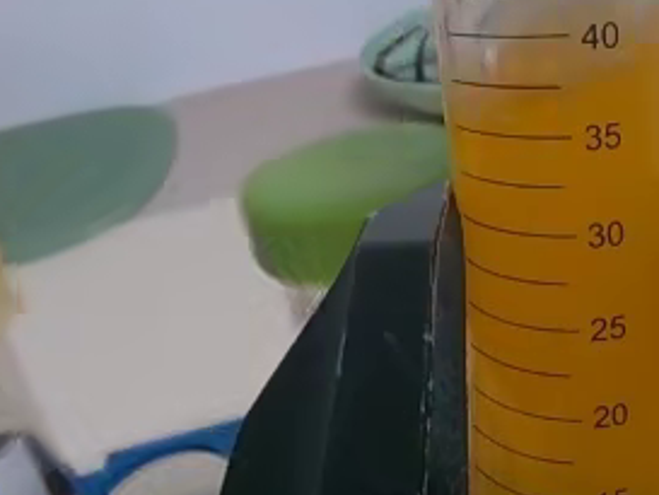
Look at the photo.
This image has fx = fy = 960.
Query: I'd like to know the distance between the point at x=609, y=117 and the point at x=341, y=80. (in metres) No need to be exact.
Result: 0.49 m
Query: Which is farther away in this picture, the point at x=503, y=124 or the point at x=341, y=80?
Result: the point at x=341, y=80
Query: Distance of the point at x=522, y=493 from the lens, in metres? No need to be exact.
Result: 0.10 m
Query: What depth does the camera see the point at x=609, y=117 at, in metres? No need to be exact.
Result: 0.08 m
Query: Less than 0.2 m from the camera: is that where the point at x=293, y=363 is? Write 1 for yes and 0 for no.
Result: 1
